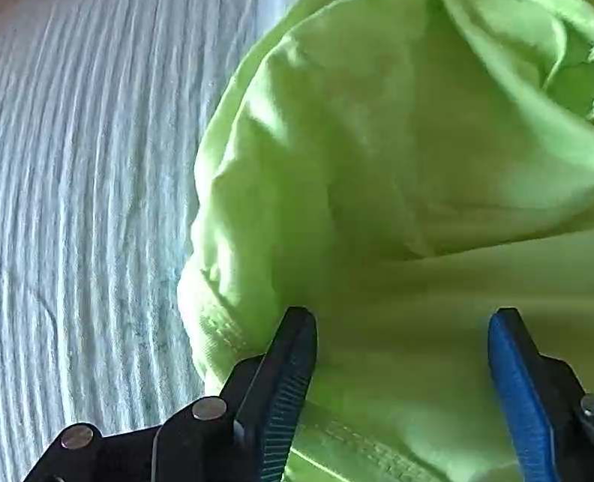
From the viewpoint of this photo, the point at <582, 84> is 12.8 cm away.
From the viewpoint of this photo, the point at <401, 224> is 13.4 cm away.
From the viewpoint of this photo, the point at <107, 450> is 7.9 cm away.
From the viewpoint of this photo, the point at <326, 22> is 13.9 cm away.
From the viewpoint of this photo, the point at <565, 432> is 6.6 cm away.
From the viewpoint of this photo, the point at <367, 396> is 11.7 cm away.
